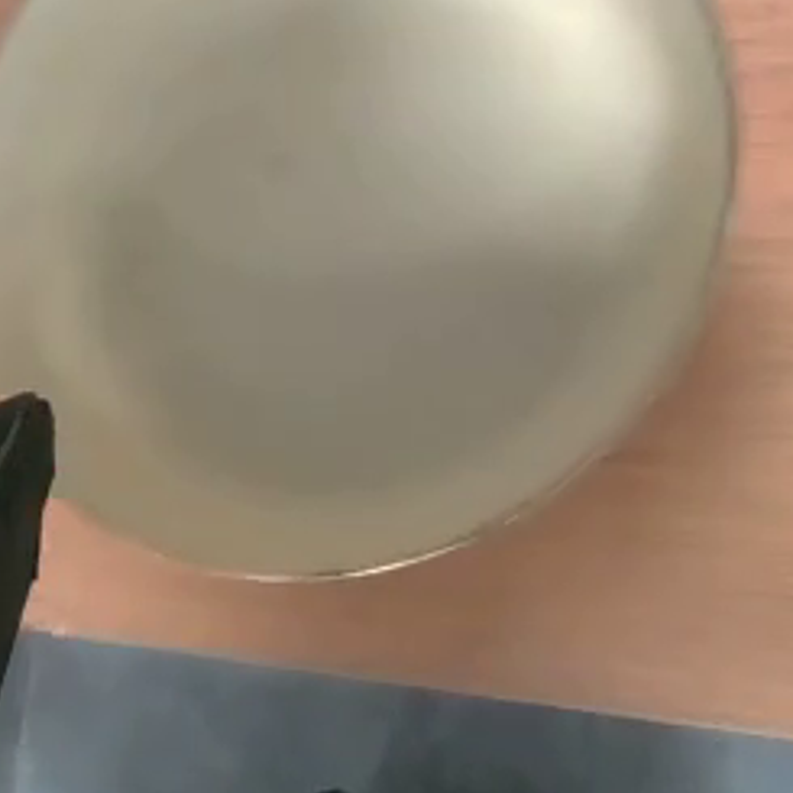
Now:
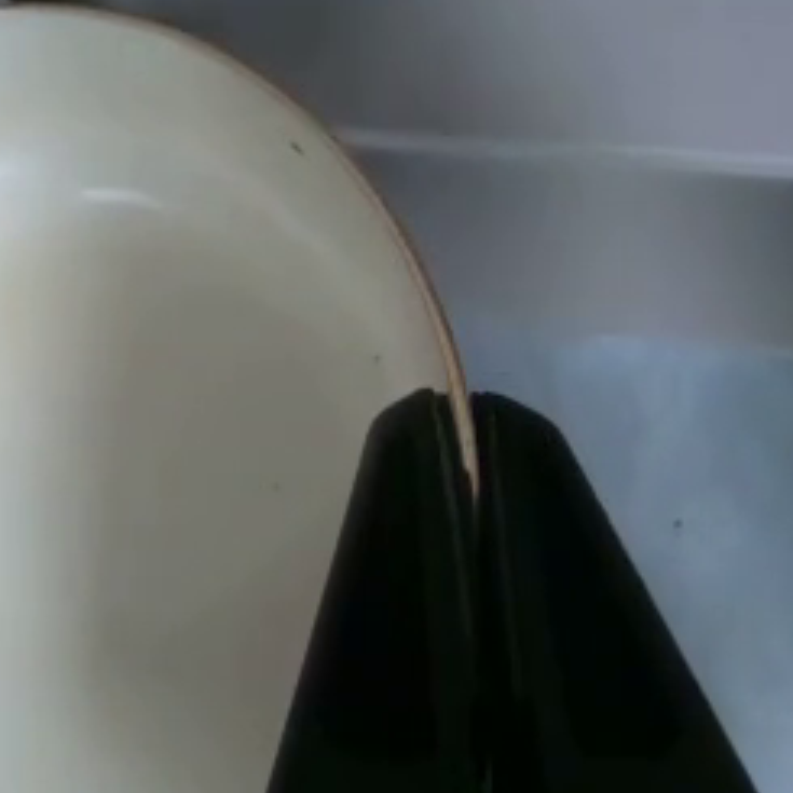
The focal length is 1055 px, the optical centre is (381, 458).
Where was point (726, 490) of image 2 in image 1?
hidden
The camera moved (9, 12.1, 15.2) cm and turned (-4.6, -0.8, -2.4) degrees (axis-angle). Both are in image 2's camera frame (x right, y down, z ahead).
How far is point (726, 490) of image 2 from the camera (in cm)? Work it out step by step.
In image 1: hidden, so can't triangulate
Depth ≈ 75.7 cm
